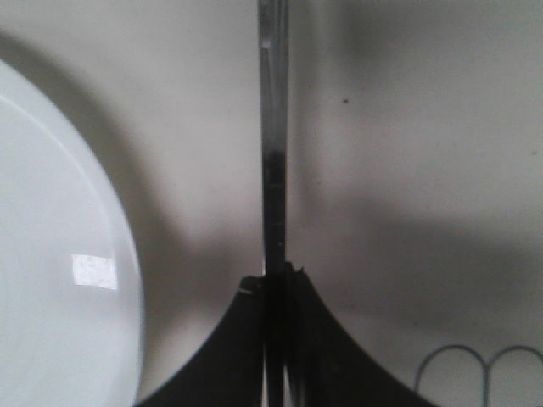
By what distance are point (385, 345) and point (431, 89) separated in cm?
8.9

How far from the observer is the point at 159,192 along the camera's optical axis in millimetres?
143

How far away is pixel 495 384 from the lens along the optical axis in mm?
146

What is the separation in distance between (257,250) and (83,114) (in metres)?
0.075

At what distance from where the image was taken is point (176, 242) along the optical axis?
0.473 ft

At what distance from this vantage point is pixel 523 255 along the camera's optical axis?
0.471ft

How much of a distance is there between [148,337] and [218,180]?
6.0cm

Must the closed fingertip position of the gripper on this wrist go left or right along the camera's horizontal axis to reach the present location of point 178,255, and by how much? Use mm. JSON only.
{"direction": "left", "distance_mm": 34}

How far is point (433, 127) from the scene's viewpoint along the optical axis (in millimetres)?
142

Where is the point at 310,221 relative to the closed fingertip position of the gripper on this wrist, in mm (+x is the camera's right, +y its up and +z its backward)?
(11, 22, -28)

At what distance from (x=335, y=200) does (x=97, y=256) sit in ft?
0.265

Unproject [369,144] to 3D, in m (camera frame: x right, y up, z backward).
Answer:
(0.034, 0.017, -0.143)

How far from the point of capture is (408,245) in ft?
0.473

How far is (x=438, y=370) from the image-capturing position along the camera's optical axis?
0.481 feet

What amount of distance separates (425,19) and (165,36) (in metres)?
0.087

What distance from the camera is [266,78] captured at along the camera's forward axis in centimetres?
13.4

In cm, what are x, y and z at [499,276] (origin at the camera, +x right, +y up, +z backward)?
(7.9, -2.8, -14.4)

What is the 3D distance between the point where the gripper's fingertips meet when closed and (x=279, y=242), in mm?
18

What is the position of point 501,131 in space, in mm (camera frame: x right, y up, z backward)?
(78, 21, -142)

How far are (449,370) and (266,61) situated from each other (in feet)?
0.401

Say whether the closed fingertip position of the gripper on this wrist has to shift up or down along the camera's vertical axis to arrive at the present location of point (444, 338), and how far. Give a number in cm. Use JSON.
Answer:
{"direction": "down", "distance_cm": 1.8}

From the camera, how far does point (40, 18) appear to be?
0.140 meters
